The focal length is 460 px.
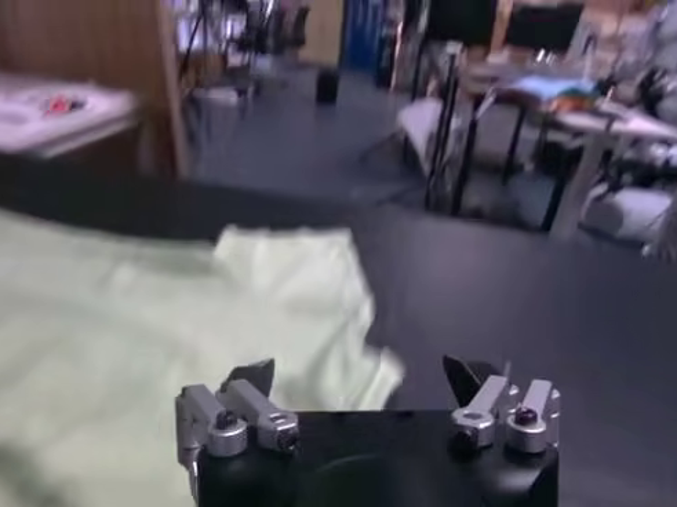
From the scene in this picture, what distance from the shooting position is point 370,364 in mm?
405

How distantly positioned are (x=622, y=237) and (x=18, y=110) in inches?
107.59

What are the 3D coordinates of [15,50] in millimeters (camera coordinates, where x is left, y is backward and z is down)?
(1011, -1420, -636)

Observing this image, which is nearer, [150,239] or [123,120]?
[150,239]

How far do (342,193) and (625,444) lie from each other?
279.3 cm

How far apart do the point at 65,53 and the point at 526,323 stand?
5.207 ft

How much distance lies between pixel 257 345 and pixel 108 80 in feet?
4.648

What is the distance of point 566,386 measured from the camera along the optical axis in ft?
1.343

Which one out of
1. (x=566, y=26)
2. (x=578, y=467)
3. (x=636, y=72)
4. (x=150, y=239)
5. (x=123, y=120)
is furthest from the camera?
(x=566, y=26)

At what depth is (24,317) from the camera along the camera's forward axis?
1.353ft

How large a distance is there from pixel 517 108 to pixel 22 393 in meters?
1.850

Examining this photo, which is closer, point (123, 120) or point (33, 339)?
point (33, 339)

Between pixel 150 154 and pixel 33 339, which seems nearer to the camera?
pixel 33 339

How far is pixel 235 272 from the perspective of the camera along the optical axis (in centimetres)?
51.2

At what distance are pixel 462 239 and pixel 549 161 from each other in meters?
3.462

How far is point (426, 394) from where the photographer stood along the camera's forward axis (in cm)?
38.7

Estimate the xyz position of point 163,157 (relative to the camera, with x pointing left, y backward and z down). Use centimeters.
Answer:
(47.2, -122.6, -25.8)

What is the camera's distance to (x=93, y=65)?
145.3cm

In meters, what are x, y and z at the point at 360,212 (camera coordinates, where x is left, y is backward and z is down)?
(-0.035, -0.712, -0.063)

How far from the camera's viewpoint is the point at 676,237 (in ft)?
3.849

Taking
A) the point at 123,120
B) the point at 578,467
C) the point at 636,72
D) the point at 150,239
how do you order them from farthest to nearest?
the point at 636,72
the point at 123,120
the point at 150,239
the point at 578,467

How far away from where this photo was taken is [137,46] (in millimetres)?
1441

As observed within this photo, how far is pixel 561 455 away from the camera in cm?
34.1
